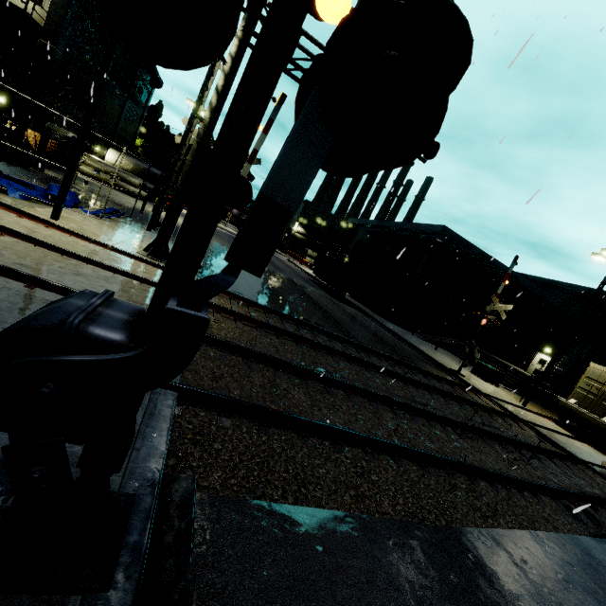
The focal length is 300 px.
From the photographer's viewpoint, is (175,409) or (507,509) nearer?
(175,409)

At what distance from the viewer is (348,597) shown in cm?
290

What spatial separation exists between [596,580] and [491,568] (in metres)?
2.64

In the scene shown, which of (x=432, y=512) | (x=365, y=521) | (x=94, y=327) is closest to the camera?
(x=94, y=327)

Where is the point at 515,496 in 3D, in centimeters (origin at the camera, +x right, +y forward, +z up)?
(451, 643, -411)

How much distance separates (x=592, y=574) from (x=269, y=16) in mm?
8781

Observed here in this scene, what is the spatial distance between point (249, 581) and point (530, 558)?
4.92m

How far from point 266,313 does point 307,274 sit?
34.4 metres

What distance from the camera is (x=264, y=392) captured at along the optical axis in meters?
5.57

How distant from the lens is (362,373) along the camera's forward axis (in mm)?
9812

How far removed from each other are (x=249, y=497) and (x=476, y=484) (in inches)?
200

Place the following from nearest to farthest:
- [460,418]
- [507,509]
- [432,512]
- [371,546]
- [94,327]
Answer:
[94,327], [371,546], [432,512], [507,509], [460,418]

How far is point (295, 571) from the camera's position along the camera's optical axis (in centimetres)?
291

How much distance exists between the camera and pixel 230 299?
10.5 meters

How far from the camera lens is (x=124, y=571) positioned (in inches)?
81.1

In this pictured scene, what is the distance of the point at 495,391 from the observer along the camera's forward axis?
1877 centimetres

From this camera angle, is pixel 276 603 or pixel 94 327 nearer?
pixel 94 327

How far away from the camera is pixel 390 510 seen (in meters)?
4.30

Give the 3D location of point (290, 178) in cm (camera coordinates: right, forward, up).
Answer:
(-8, 180, 74)

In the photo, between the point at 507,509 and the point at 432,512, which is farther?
the point at 507,509

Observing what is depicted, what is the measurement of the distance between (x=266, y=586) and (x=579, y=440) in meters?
20.0

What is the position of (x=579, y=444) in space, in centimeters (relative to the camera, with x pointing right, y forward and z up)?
(1365, 1493, -697)

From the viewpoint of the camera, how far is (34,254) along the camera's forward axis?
6.31 meters
